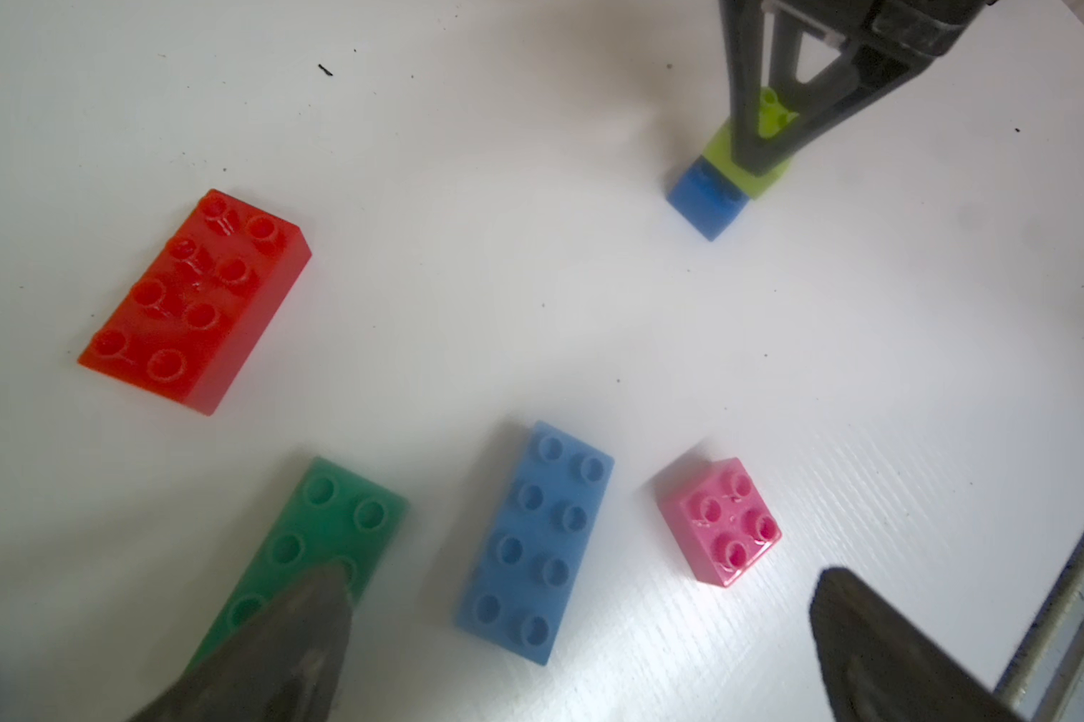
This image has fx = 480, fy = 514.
[request] If you rotated the image a full 360 degrees, which side of the long light blue brick at <540, 539> would the red brick at <192, 298> be on, left or right?
[A] right
[B] left
[reply] [B]
[request] Which way would a fan aimed from the red brick at <192, 298> at the long light blue brick at <540, 539> push the air, left or right as seen by the camera?
[A] right
[B] left
[reply] [A]
